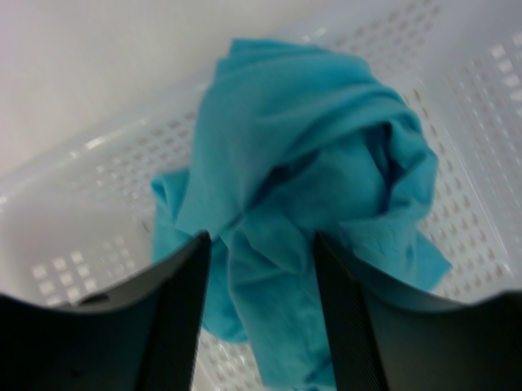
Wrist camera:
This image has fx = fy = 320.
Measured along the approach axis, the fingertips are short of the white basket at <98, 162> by 5.0 centimetres.
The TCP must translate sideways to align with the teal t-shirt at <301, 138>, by 1.8 centimetres right.
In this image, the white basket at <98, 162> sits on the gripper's left.
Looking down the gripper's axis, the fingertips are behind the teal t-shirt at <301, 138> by 2.8 centimetres.
